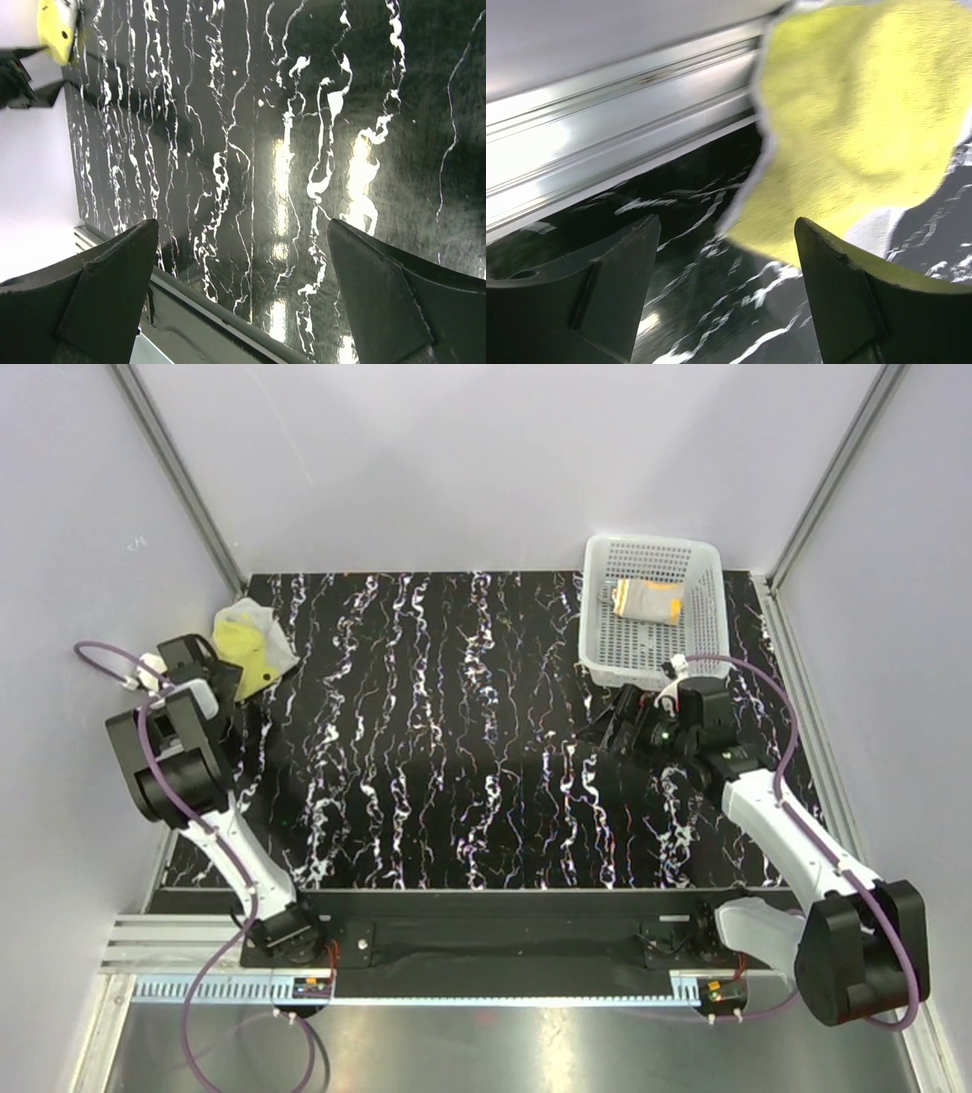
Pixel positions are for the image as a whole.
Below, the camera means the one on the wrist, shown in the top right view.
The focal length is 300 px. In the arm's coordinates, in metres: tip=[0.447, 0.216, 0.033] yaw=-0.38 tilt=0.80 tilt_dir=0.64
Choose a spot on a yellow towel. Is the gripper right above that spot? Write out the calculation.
Yellow towel: pixel (858, 113)
Going straight down, the gripper lands at: (710, 212)
Error right in the picture ≈ 0.072 m
Error up in the picture ≈ 0.055 m
Picture right, in the arm's axes = (cos(yaw), sin(yaw)) = (cos(-0.38), sin(-0.38)) = (0.929, -0.371)
Picture up, in the arm's axes = (-sin(yaw), cos(yaw)) = (0.371, 0.929)
Move = error right × picture right + error up × picture up = 0.072 × (0.929, -0.371) + 0.055 × (0.371, 0.929) = (0.087, 0.024) m
Goal = tip + move = (0.447, 0.216) + (0.087, 0.024) = (0.534, 0.240) m
Distance to move = √(0.087² + 0.024²) = 0.090 m
Lined up (within 0.02 m)? 0.090 ≥ 0.02, so no
